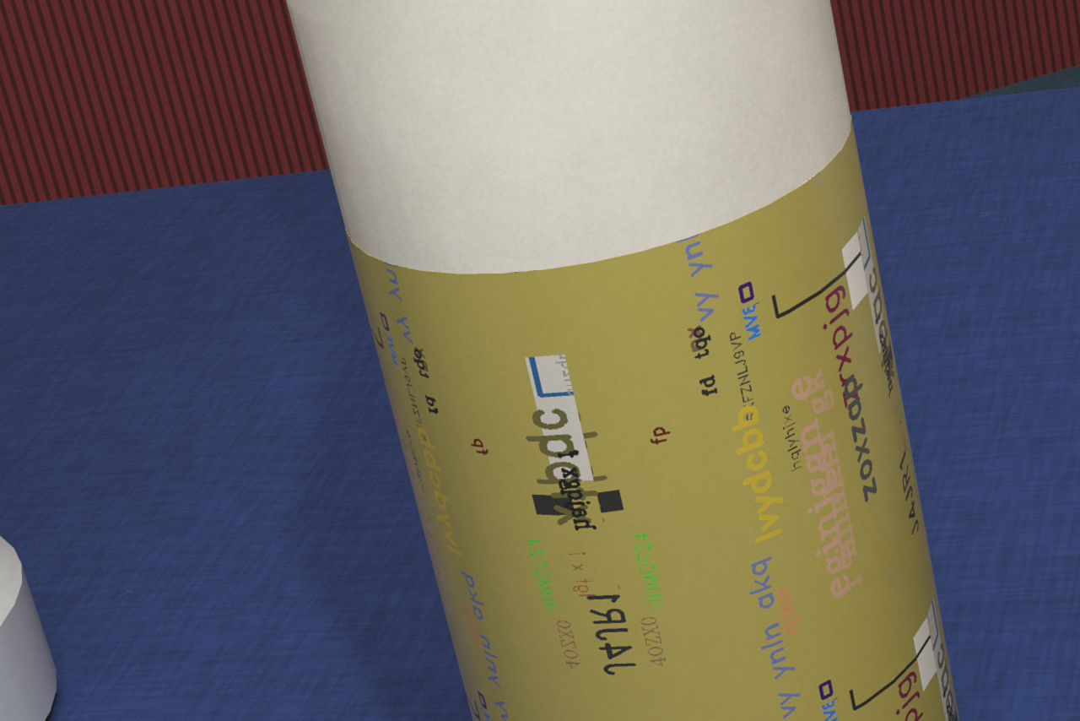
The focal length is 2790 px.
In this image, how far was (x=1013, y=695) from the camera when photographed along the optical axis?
0.536 metres

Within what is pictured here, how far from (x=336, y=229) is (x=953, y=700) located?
444 mm

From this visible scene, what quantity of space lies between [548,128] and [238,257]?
49.1cm

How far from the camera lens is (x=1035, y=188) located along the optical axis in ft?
2.512

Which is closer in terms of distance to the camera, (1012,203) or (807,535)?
(807,535)

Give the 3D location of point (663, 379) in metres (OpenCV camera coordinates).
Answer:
(0.017, 0.003, 0.384)

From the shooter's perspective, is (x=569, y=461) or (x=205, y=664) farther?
(x=205, y=664)

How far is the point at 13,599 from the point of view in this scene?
596mm

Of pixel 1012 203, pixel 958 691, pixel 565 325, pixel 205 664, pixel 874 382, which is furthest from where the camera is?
pixel 1012 203

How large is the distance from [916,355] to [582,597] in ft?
0.984

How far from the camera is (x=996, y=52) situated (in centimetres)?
330.4

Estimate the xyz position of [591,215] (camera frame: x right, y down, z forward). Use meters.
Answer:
(0.007, -0.019, 0.374)

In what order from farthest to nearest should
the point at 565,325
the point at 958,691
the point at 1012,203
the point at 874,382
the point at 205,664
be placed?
the point at 1012,203, the point at 205,664, the point at 958,691, the point at 874,382, the point at 565,325

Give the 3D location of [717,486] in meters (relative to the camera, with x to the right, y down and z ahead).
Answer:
(0.025, 0.018, 0.392)

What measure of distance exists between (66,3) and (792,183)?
2.739m

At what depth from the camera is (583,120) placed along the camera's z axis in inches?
14.52

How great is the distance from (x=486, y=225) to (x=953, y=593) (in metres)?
0.229

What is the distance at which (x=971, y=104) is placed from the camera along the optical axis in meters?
0.837

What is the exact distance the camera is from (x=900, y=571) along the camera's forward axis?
41.6 centimetres

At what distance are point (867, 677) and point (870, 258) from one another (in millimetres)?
62

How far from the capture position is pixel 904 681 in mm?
420

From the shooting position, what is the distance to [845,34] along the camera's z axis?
128.10 inches
